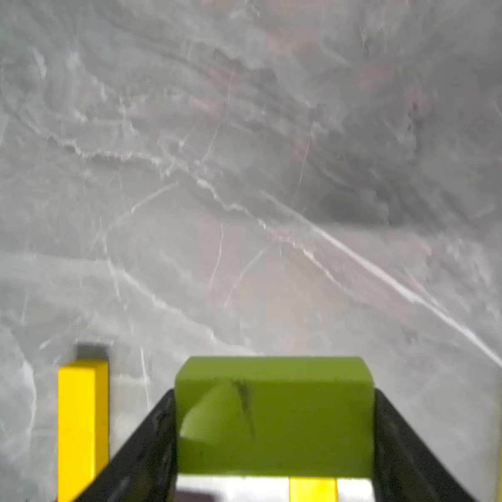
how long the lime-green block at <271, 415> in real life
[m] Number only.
0.057

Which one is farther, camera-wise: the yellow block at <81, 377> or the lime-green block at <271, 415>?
yellow block

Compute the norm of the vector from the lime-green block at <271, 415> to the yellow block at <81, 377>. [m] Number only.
0.180

